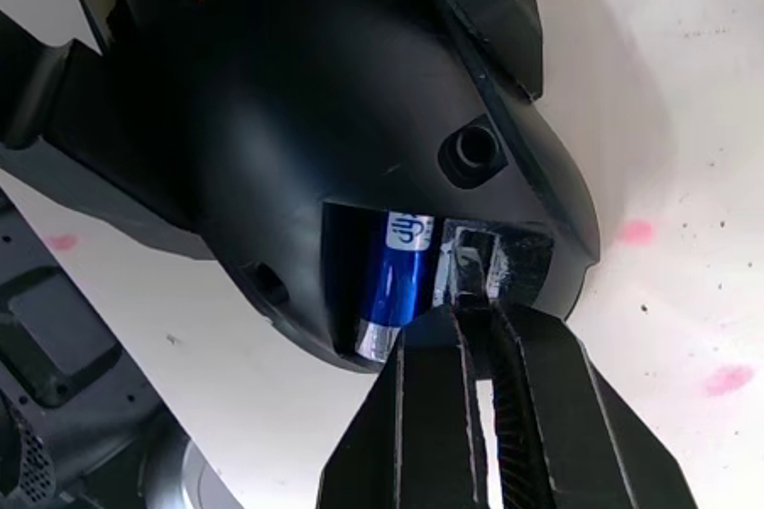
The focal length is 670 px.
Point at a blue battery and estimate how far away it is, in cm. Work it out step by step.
Position in the image: (398, 269)
Edges: (367, 281), (423, 293)
Size in pixels = √((423 - 367)² + (293 - 281)²) = 57 px
Actual size ≈ 1.0 cm
Distance from the camera = focal length · actual size / size in pixels = 670 · 1.0 / 57 = 11.8 cm
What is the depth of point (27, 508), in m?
0.339
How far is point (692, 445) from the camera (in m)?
0.138
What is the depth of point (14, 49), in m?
0.102
